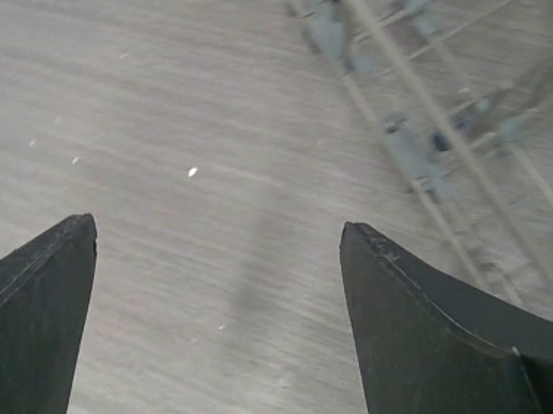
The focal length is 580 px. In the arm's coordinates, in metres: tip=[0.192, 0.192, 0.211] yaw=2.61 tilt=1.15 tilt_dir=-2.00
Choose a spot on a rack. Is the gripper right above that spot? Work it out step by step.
Rack: at (372, 24)
Where the gripper would land: (295, 288)
Offset right in the picture ~ 0.045 m
Offset up in the picture ~ 0.080 m
Picture right, in the arm's axes = (cos(yaw), sin(yaw)) = (cos(2.61), sin(2.61)) = (-0.862, 0.507)
Picture up, in the arm's axes = (-sin(yaw), cos(yaw)) = (-0.507, -0.862)
Move = offset right * picture right + offset up * picture up = 0.045 * (-0.862, 0.507) + 0.080 * (-0.507, -0.862) = (-0.079, -0.046) m
Goal = tip + move = (0.192, 0.192) + (-0.079, -0.046) = (0.113, 0.146) m
Distance to move = sqrt((-0.079)**2 + (-0.046)**2) = 0.091 m
Lined up (within 0.02 m)? 0.091 >= 0.02, so no
